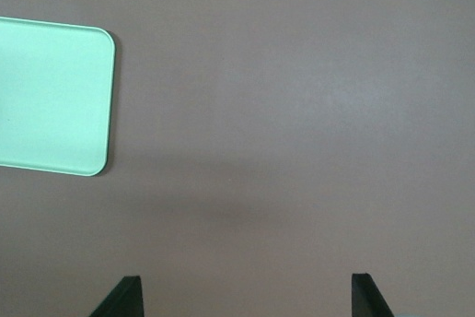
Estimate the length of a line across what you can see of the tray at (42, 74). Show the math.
Physical span ≈ 26.5 cm
Opposite edges: (34, 168), (45, 22)
Span in pixels = √((45 − 34)² + (168 − 22)²) = 146 px
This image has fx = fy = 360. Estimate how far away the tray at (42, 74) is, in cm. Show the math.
Depth = focal length × physical span ÷ span in pixels = 360 × 26.5 ÷ 146 = 65.3 cm
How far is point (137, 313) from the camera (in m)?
0.144
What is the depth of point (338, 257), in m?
0.645
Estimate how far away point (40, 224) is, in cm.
66.4
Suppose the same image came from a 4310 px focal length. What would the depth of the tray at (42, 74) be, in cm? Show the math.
Depth = focal length × physical span ÷ span in pixels = 4310 × 26.5 ÷ 146 = 782.3 cm
